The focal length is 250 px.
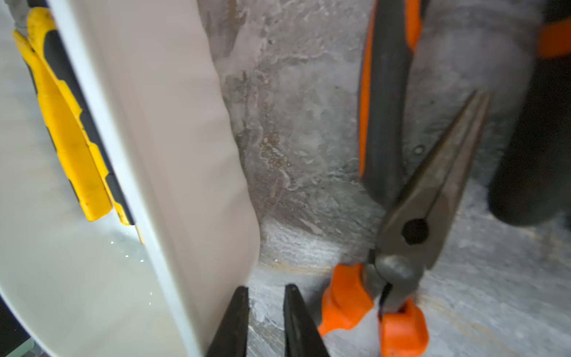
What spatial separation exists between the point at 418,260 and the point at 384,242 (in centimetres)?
1.2

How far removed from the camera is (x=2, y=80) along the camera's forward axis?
0.430 ft

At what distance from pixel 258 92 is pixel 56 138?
132 mm

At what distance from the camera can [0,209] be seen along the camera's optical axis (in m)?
0.143

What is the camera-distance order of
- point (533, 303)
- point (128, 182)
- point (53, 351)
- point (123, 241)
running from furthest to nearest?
1. point (123, 241)
2. point (53, 351)
3. point (533, 303)
4. point (128, 182)

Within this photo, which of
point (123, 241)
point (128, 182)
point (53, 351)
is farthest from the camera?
point (123, 241)

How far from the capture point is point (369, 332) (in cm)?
13.1

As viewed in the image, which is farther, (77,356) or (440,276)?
(77,356)

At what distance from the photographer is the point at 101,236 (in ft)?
0.578

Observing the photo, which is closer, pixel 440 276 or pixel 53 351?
pixel 440 276

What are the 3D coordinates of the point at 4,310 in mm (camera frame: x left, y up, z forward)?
(257, -112, 214)

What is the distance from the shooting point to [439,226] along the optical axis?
0.086 m

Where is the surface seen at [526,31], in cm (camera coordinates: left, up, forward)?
(-6.7, 3.9, 7.1)

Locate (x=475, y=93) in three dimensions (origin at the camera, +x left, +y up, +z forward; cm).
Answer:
(-5.8, 2.4, 7.7)

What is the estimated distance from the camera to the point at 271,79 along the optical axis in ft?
0.335

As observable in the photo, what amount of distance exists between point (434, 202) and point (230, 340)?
7.3 centimetres

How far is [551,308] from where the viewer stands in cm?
9.6

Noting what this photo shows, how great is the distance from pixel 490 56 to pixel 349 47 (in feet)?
0.137

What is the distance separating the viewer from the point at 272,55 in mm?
98

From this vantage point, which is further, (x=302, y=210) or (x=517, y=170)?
(x=302, y=210)

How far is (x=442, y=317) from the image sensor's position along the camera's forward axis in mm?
113
